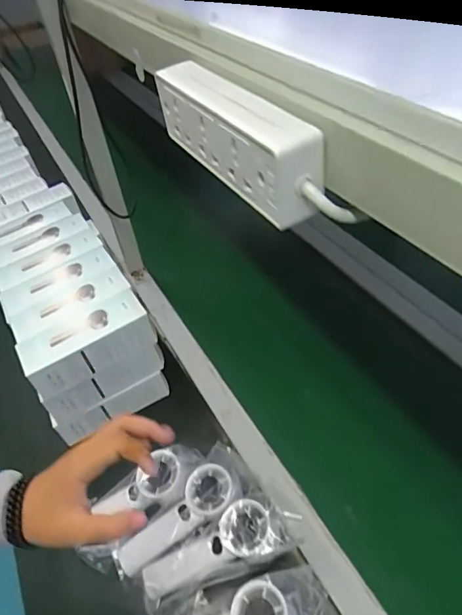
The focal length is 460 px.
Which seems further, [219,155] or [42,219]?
[42,219]

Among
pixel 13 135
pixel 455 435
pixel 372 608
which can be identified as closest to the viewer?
pixel 372 608

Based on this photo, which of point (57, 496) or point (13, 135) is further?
point (13, 135)

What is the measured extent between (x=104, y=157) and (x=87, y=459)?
0.557 meters

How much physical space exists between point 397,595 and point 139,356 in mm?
431

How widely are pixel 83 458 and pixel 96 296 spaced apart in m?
0.312

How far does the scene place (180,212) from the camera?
3.765ft

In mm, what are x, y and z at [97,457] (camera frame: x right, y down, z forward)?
(-106, 119, 366)

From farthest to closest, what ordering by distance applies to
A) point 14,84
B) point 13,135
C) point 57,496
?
point 14,84
point 13,135
point 57,496

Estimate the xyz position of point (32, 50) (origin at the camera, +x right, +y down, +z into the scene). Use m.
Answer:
(-0.598, -0.776, 1.394)

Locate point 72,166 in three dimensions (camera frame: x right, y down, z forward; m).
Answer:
(-0.479, -0.427, 1.398)

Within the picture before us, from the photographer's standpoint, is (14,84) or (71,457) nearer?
(71,457)

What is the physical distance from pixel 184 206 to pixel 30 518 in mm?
861

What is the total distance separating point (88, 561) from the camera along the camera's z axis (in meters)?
0.546

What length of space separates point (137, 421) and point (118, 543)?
0.240m

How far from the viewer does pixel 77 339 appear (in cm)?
59.0

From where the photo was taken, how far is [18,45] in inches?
56.81

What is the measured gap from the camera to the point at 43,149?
1.505 metres

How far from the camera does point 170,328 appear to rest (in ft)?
2.648

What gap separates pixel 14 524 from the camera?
0.365 metres

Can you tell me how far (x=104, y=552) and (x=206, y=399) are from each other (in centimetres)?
24.5

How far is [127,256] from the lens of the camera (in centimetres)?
92.6

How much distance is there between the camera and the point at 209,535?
1.728ft
